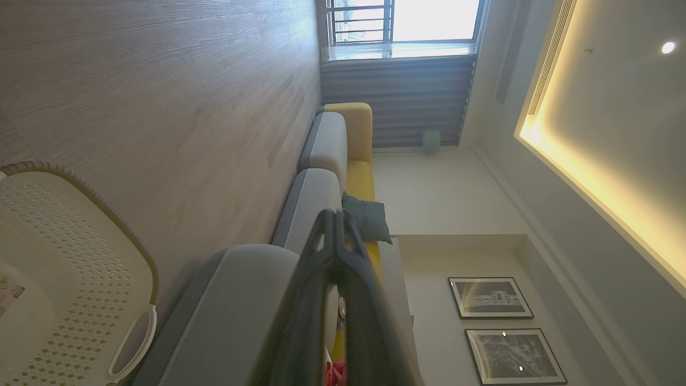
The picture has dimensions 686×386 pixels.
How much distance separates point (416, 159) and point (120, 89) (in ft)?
11.344

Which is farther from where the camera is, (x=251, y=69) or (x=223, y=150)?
(x=251, y=69)

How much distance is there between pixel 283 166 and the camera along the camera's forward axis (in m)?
1.690

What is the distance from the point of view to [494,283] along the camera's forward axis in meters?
2.351

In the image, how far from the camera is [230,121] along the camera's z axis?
100.4 cm

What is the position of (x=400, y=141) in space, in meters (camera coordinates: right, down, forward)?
(0.879, -0.667, 3.886)

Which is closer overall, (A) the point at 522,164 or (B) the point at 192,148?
(B) the point at 192,148

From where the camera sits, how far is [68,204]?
13.07 inches

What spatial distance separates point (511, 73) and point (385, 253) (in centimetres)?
261.5

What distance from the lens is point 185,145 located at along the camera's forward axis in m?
0.739

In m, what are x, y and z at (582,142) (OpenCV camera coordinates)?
(2.124, -0.386, 2.215)

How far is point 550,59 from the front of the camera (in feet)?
8.025

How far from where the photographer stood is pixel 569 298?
1.959 meters

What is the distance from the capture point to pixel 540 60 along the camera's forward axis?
97.72 inches

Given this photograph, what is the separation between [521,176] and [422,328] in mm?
1986

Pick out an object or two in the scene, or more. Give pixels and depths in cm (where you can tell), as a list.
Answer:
- long sofa (321, 149): 208.6 cm
- red scrap (337, 372)

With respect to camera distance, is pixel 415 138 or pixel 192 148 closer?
pixel 192 148

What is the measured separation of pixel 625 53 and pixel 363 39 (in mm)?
2562
